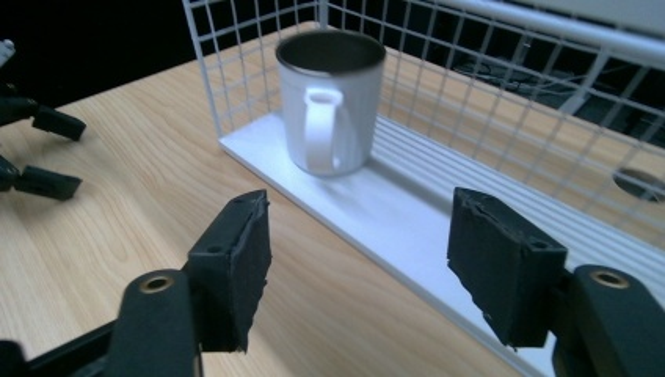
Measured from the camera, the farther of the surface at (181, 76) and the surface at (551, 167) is the surface at (181, 76).
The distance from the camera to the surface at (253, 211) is 0.087 meters.
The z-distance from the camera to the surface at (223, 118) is 0.402 meters.
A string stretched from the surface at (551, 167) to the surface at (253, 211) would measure 0.364 meters.
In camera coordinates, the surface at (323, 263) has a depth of 0.266 meters.
